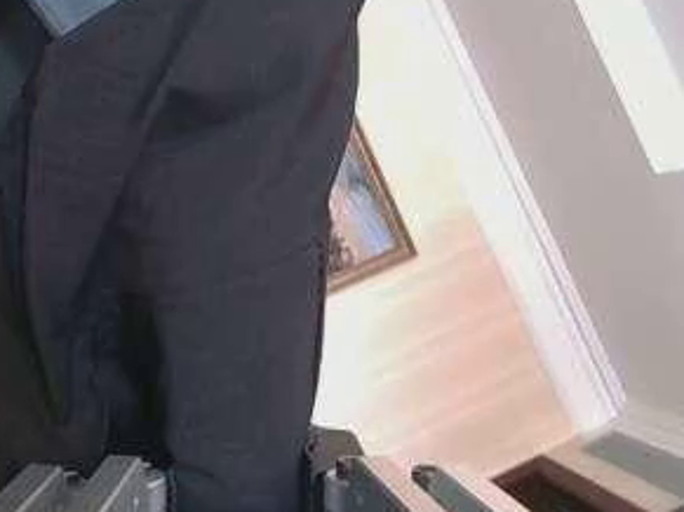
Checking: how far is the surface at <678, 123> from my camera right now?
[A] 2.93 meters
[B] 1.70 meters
A
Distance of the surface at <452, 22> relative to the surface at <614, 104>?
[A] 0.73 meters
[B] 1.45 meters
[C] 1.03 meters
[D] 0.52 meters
C
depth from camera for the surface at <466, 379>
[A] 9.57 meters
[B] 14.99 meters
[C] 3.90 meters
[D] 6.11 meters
C
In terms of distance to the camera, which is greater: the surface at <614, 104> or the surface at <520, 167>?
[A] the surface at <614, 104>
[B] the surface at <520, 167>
B
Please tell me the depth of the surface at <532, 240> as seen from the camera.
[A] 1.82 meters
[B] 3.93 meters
B
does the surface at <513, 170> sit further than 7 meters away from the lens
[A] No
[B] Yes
A
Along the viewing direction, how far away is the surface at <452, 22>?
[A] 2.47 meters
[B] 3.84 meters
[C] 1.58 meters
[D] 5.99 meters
B
